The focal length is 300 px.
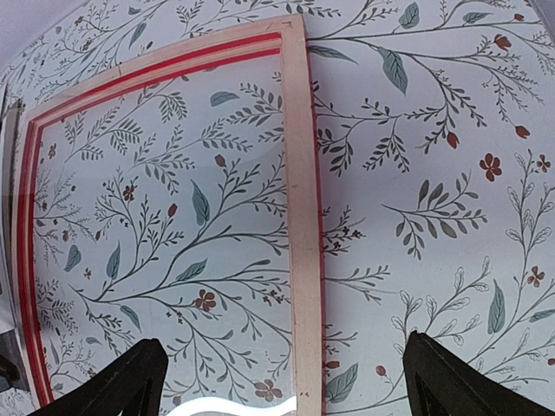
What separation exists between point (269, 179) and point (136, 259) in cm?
12.1

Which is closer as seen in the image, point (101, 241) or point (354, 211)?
point (354, 211)

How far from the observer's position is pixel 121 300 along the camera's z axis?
0.686ft

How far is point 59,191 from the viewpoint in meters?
0.243

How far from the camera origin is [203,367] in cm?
18.6

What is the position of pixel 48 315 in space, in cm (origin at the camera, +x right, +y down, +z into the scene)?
(-24.8, 11.7, 23.6)

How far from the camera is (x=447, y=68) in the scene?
6.51 inches

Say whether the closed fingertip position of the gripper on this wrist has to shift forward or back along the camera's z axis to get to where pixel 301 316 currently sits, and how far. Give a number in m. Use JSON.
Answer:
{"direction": "forward", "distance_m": 0.062}

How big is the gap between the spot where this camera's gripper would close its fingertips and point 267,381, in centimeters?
10.4

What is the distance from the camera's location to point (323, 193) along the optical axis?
0.586 ft

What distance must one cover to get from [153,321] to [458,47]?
0.994ft

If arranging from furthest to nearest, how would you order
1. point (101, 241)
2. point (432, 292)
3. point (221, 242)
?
point (101, 241) > point (221, 242) > point (432, 292)

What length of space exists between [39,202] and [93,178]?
0.102 meters

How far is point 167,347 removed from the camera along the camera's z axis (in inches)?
7.68

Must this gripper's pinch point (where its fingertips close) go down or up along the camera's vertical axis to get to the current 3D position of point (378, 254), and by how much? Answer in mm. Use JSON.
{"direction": "up", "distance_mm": 24}

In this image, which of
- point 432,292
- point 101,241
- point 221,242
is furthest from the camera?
point 101,241

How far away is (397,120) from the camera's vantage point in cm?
17.2

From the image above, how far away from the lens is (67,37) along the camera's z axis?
283mm

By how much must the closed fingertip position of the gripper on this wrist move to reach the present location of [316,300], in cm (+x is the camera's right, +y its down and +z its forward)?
(1.9, -0.1, 6.2)

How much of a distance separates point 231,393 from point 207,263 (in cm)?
9.6

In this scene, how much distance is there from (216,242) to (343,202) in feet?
0.284

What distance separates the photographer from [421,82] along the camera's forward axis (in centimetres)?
16.9

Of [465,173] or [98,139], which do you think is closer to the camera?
[465,173]

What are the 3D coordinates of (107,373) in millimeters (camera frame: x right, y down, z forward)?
(-50, 49, 66)

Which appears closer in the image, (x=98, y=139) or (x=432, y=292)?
(x=432, y=292)

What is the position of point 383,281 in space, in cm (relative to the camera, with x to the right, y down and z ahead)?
(6.2, 4.4, 16.4)

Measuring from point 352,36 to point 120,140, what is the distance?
0.205 m
